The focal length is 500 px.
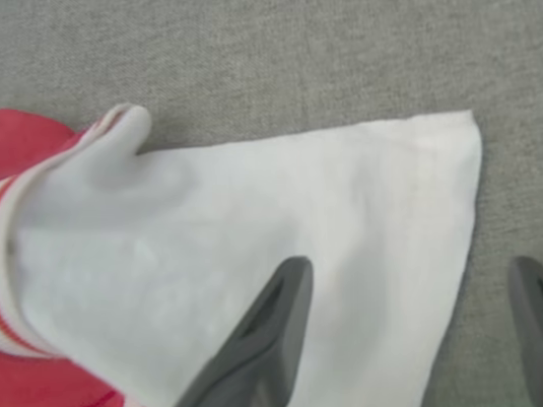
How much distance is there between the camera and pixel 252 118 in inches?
6.30

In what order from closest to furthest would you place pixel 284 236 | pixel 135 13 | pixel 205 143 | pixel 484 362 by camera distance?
1. pixel 484 362
2. pixel 284 236
3. pixel 205 143
4. pixel 135 13

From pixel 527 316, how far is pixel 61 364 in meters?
0.11

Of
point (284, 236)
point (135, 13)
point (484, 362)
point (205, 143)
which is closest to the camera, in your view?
point (484, 362)

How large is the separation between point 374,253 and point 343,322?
0.064ft

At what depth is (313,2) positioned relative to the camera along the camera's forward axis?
0.17 meters

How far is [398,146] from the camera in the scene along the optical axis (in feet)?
0.44

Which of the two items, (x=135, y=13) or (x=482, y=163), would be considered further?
(x=135, y=13)

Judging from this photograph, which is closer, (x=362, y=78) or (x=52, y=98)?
(x=362, y=78)

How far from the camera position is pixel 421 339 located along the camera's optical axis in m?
0.12

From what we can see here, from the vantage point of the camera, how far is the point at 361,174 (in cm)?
13.5

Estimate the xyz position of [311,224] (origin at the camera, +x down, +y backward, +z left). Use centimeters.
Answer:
(0.6, -13.6, -1.0)

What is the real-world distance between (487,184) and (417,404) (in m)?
0.06

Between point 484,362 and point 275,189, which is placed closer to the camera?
point 484,362

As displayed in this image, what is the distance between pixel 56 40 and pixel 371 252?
0.480 ft

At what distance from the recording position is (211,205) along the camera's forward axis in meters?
0.15

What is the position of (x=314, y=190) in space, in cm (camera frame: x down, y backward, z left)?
(-0.4, -13.9, -1.2)

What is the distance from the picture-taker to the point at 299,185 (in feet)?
0.46

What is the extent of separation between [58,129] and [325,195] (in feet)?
0.30

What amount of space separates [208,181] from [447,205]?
2.67 inches

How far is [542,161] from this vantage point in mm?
120

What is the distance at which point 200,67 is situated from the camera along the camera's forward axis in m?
0.17

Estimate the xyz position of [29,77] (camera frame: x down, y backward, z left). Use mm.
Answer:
(-44, -205, 83)
